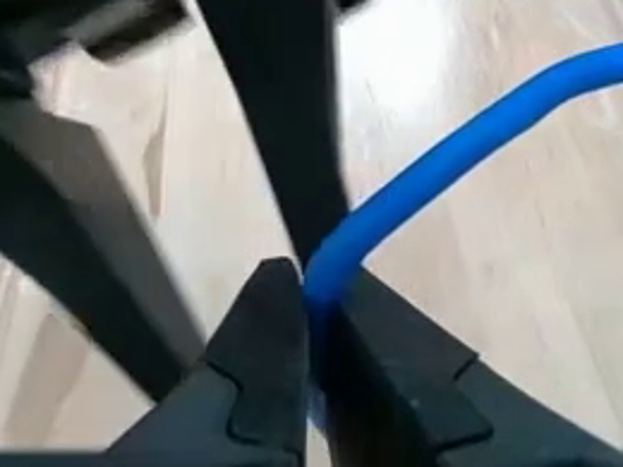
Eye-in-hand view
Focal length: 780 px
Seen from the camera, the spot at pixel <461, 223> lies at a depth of 23.1 cm.
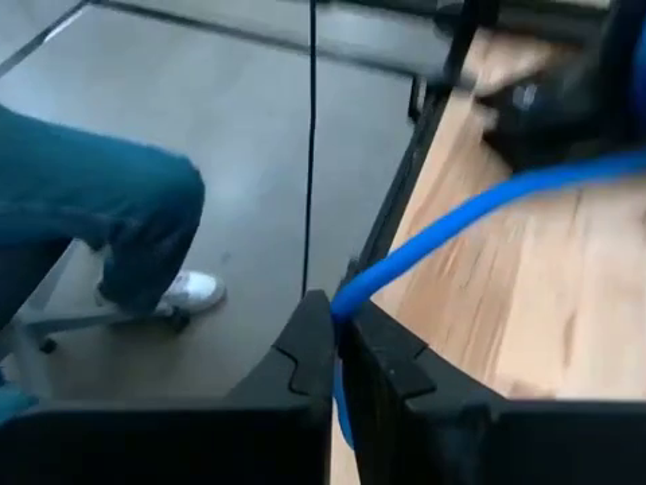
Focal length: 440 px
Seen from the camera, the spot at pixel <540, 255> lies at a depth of 35.8 cm.
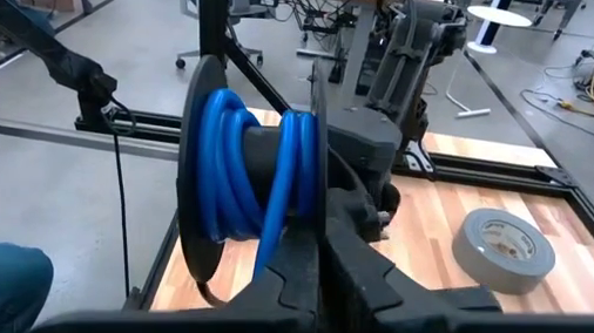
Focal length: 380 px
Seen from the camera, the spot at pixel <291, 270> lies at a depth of 7.1 cm.
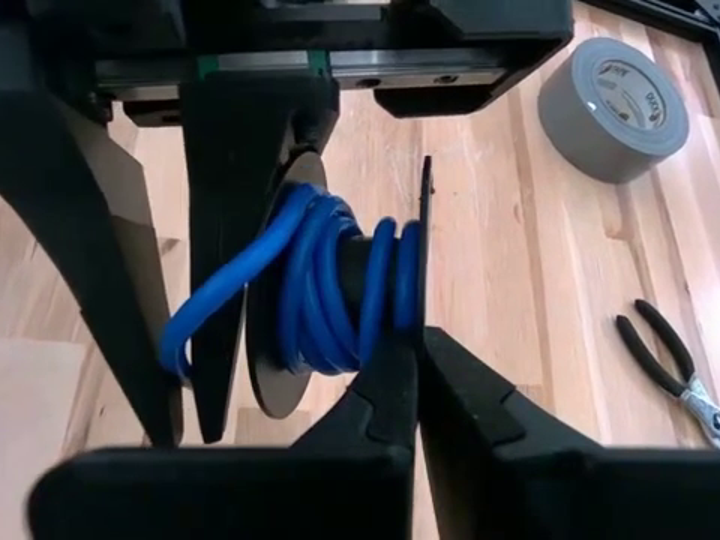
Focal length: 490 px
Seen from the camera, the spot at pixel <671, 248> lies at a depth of 45.8 cm.
